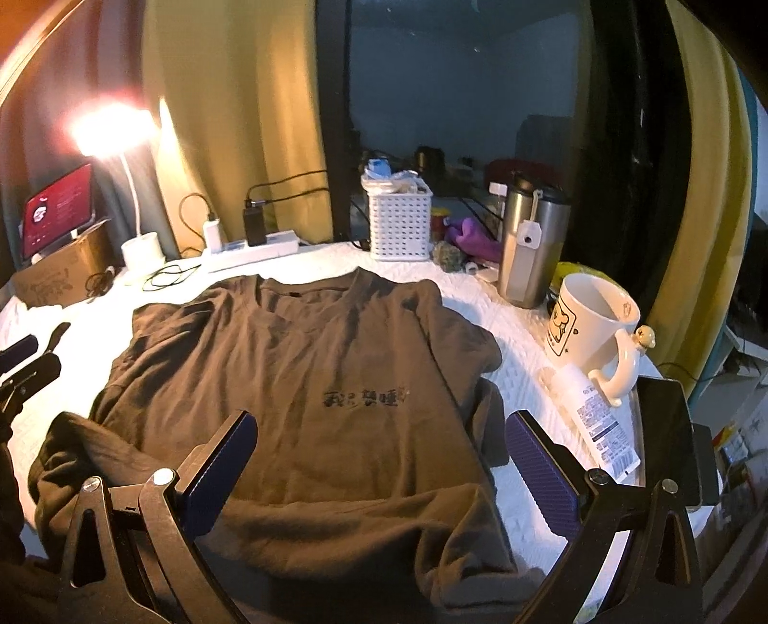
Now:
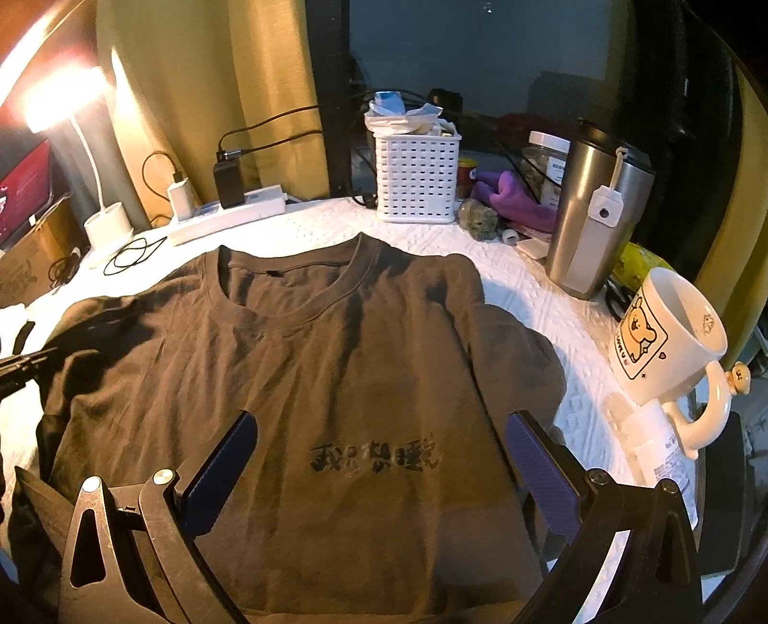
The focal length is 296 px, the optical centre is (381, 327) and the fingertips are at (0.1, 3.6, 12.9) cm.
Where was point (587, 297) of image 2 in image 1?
[529, 307]
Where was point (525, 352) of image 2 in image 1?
[466, 332]
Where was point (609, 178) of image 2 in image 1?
[530, 214]
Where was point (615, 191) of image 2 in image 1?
[534, 222]
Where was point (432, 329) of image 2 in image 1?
[406, 325]
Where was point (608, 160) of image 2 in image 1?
[528, 201]
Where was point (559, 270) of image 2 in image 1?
[504, 287]
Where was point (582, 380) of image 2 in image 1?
[517, 358]
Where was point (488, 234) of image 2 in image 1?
[454, 267]
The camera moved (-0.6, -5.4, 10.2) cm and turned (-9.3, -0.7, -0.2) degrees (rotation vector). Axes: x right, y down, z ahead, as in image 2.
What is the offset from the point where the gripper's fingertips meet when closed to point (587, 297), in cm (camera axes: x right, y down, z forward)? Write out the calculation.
In image 1: (529, 307)
Lens distortion: too large to triangulate
Depth by eye ≈ 24.4 cm
Right of the camera ≈ 20.7 cm
Down from the camera ≈ -3.0 cm
Offset = (right, down, depth) - fingertips = (20.7, -3.0, 24.4) - (0.1, 3.6, 12.9) = (20.6, -6.6, 11.5) cm
Between the fingers? no
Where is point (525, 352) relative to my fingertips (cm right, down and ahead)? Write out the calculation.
In image 1: (466, 332)
Lens distortion: small
Without the rotation = (466, 332) rotated by (9.3, 0.7, 0.2) degrees = (471, 284)
Shift in y = 284 - 352 = -68 px
Pixels from centre = 284 - 327 = -43 px
Depth = (focal length × move down - pixels from centre × move ahead) / shift = (296 × (-5.4) - (-43) × 10.2) / (-68) = (-1598.4 - (-438.6)) / (-68) = -1159.8 / (-68) = 17.1 cm
Right of the camera ≈ 9.1 cm
Down from the camera ≈ 1.6 cm
Offset = (right, down, depth) - fingertips = (9.1, 1.6, 17.1) - (0.1, 3.6, 12.9) = (9.0, -2.0, 4.2) cm
Between the fingers? no
